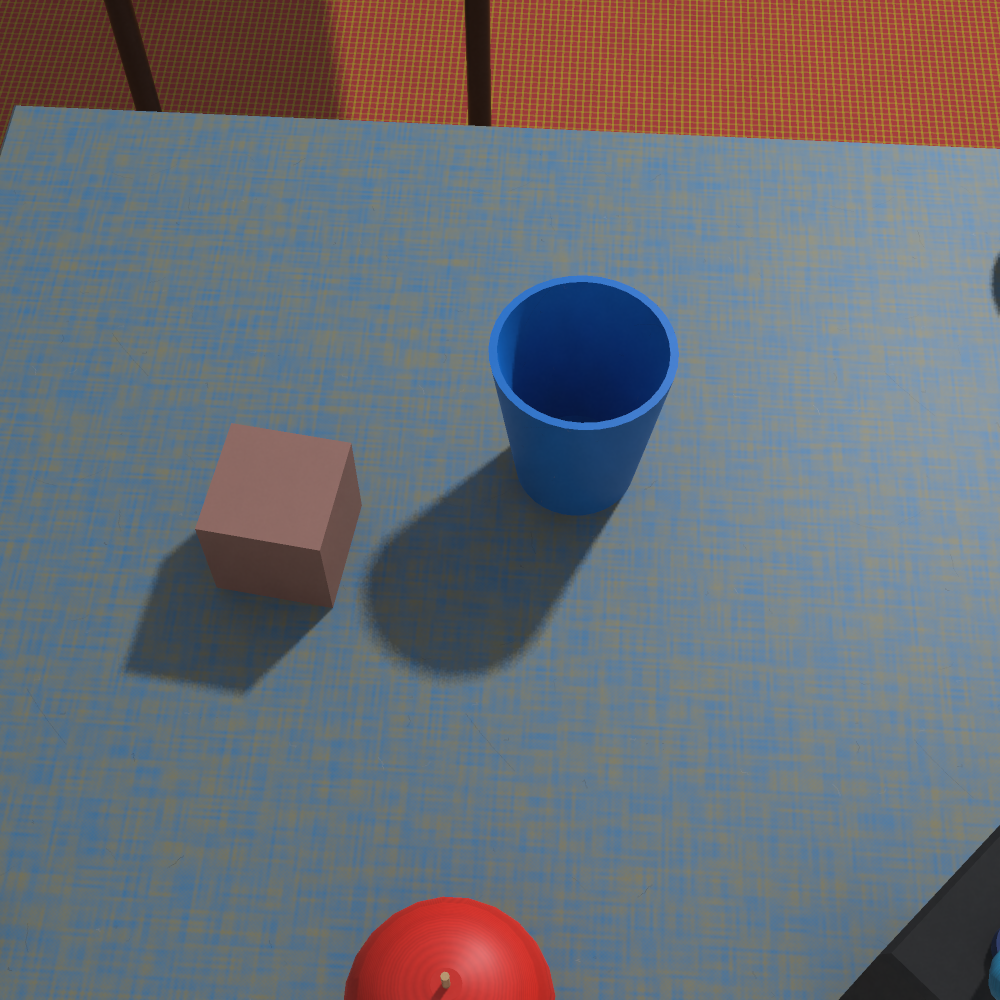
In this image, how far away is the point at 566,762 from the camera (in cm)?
52.8

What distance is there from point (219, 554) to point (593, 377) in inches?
6.25

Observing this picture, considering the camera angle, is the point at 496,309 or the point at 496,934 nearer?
the point at 496,934

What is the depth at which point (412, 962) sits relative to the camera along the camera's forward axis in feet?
1.429

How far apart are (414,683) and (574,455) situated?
0.102 metres

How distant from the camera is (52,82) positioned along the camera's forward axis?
1932 millimetres

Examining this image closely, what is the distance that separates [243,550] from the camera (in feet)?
1.744

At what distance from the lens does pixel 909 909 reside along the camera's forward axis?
19.73 inches

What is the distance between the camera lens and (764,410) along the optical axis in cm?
60.3

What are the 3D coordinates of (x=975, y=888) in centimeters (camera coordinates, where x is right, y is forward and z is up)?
(12.9, 40.4, -10.6)

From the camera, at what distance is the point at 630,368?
0.563 meters

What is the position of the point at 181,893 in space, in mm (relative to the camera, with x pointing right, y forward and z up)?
(-108, 505, -134)

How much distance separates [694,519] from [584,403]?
64 mm

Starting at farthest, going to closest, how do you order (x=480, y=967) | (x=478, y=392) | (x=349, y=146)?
(x=349, y=146), (x=478, y=392), (x=480, y=967)

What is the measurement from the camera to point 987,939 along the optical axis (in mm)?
397

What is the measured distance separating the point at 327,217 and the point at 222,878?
295mm

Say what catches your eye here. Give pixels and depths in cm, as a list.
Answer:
- block (280,515): 52.7 cm

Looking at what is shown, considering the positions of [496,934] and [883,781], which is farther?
[883,781]
